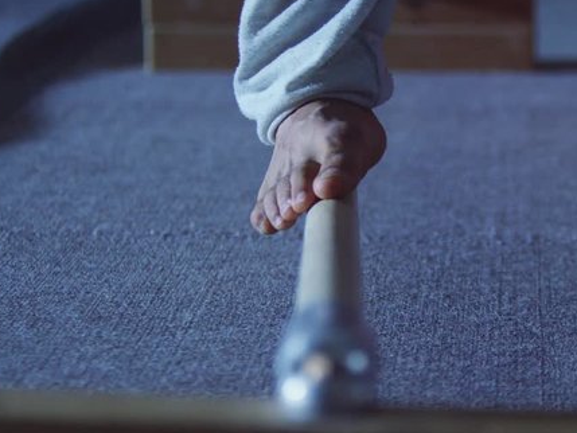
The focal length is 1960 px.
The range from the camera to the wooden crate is 8.5 feet.
